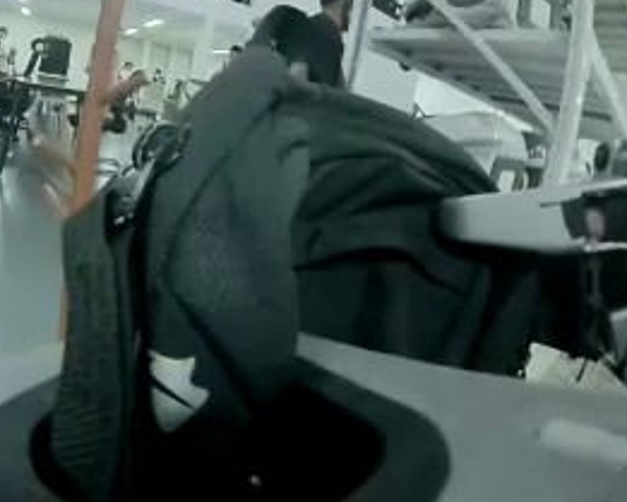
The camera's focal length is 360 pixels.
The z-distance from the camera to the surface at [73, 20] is 425.9 cm.
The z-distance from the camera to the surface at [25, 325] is 103.9 cm.
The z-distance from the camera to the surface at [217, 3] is 514.7 cm.
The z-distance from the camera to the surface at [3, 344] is 92.2 cm.
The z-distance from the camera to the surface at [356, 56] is 94.1 cm.
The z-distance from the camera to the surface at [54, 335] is 107.8 cm.
